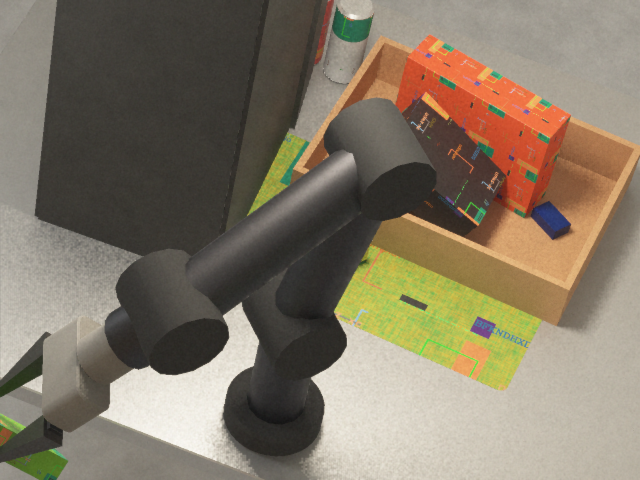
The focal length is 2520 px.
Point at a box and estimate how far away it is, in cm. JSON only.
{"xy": [491, 118], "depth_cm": 337.4}
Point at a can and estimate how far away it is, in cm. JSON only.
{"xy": [348, 39], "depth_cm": 350.7}
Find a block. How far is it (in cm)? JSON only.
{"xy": [550, 220], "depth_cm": 343.5}
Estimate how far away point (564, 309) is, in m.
3.35
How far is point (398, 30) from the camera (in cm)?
366.7
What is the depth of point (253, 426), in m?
3.11
